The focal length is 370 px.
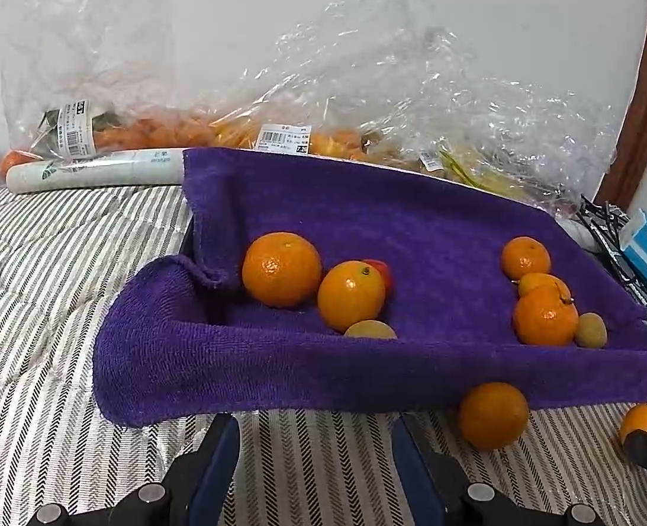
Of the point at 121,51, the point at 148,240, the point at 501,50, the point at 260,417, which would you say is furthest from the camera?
the point at 501,50

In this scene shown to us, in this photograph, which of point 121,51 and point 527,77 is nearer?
point 121,51

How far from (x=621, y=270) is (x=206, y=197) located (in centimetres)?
45.2

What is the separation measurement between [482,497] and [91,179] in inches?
14.01

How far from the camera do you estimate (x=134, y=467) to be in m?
0.109

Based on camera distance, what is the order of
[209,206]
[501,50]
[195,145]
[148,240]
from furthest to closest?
[501,50] → [195,145] → [148,240] → [209,206]

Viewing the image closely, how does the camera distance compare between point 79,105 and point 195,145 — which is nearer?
point 79,105

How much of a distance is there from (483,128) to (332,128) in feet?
0.601

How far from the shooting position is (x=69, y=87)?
0.242 meters

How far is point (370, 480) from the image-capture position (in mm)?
124

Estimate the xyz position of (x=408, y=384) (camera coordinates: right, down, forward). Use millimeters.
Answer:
(36, 50, 144)

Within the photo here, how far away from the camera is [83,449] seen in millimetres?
108

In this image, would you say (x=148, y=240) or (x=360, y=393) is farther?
(x=148, y=240)

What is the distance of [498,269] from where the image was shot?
0.274 meters

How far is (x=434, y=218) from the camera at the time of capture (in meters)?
0.319

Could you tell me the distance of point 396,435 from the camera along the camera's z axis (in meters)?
0.106

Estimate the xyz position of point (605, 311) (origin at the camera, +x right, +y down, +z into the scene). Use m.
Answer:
(0.238, 0.028, 0.237)

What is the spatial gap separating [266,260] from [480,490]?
5.49 inches

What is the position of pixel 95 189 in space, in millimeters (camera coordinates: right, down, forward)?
(-211, -78, 289)

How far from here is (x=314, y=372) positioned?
0.136 metres

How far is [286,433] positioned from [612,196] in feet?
2.546

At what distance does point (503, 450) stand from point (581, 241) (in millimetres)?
367

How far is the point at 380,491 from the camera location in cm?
12.1
